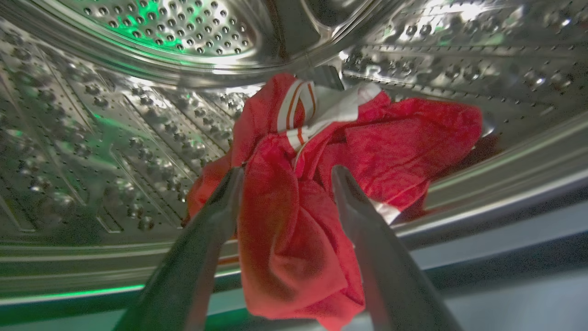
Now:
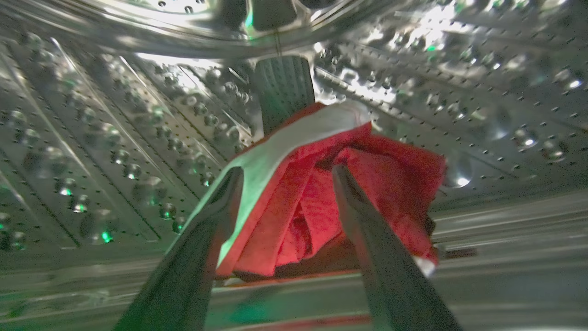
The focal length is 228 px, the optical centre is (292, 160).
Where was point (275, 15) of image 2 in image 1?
[303, 39]
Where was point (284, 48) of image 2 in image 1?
[314, 62]
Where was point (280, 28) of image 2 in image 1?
[309, 48]
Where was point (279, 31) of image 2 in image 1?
[308, 50]
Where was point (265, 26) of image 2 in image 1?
[296, 49]
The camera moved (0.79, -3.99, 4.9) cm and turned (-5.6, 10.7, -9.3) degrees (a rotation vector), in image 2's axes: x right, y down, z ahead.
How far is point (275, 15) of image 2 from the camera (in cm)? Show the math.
Same point in image 1: (303, 39)
Lens distortion: small
With the camera's turn undone = (303, 39) rotated by (5.6, -10.7, 9.3) degrees = (282, 9)
Shift in x = 282 − 275 = 7 px, too small to triangulate
Estimated depth ≈ 27.8 cm
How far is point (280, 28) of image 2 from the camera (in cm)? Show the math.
Same point in image 1: (309, 48)
Lens distortion: small
With the camera's turn undone = (309, 48) rotated by (5.6, -10.7, 9.3) degrees = (287, 20)
Shift in y = 20 − 28 = -8 px, too small to triangulate
Estimated depth ≈ 29.6 cm
